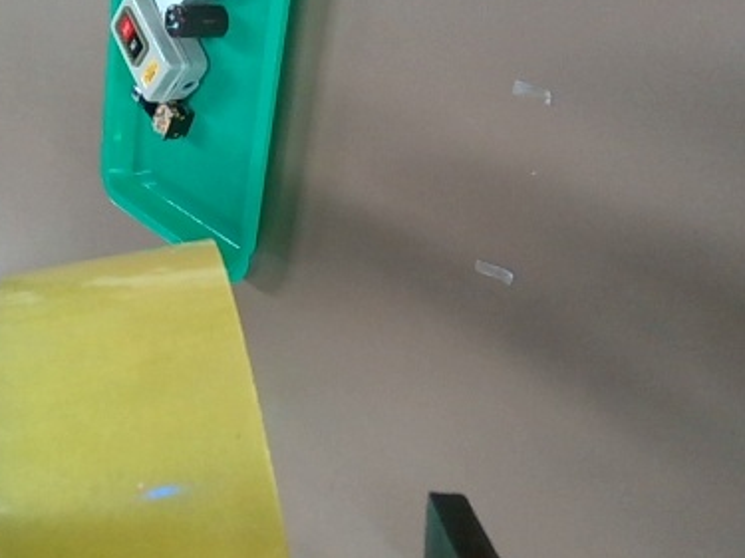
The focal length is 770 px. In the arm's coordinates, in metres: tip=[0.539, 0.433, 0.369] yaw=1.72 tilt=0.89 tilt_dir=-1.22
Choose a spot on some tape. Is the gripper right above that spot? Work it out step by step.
Tape: at (140, 545)
Where the gripper would land: (210, 511)
Gap right in the picture ≈ 0.002 m
Gap up in the picture ≈ 0.002 m
Picture right, in the arm's axes = (cos(yaw), sin(yaw)) = (cos(1.72), sin(1.72)) = (-0.149, 0.989)
Picture up, in the arm's axes = (-sin(yaw), cos(yaw)) = (-0.989, -0.149)
Move = gap right × picture right + gap up × picture up = 0.002 × (-0.149, 0.989) + 0.002 × (-0.989, -0.149) = (-0.002, 0.002) m
Target = tip + move = (0.539, 0.433) + (-0.002, 0.002) = (0.537, 0.435) m
Length of the move = √((-0.002)² + 0.002²) = 0.003 m
Lined up (within 0.02 m)? 0.003 < 0.02, so yes
